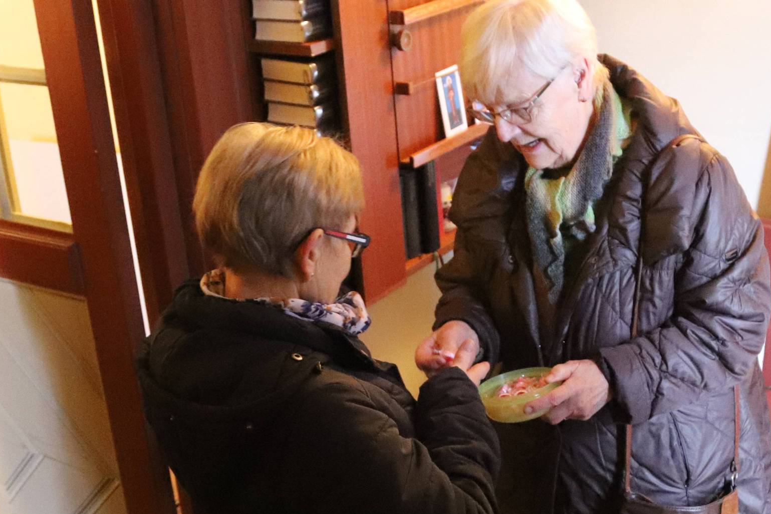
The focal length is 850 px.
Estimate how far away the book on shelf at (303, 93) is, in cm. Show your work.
Edge pixels: (263, 90), (333, 94)
Actual size: about 16.6 cm
Size in the image = sqrt((333 - 263)^2 + (94 - 90)^2) = 70 px
Depth = focal length * actual size / size in the image = 850 * 16.6 / 70 = 201.6 cm
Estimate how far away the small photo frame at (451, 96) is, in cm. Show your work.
Edge pixels: (445, 68), (457, 134)
Actual size: about 19.3 cm
Size in the image = sqrt((457 - 445)^2 + (134 - 68)^2) = 67 px
Depth = focal length * actual size / size in the image = 850 * 19.3 / 67 = 244.9 cm
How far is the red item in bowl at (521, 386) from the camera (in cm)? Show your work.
Edge pixels: (496, 393), (544, 379)
Actual size: about 9.4 cm
Size in the image = sqrt((544 - 496)^2 + (393 - 379)^2) = 50 px
Depth = focal length * actual size / size in the image = 850 * 9.4 / 50 = 159.8 cm
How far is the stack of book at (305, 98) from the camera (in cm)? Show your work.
Edge pixels: (328, 53), (329, 134)
Actual size: about 19.3 cm
Size in the image = sqrt((329 - 328)^2 + (134 - 53)^2) = 81 px
Depth = focal length * actual size / size in the image = 850 * 19.3 / 81 = 202.5 cm
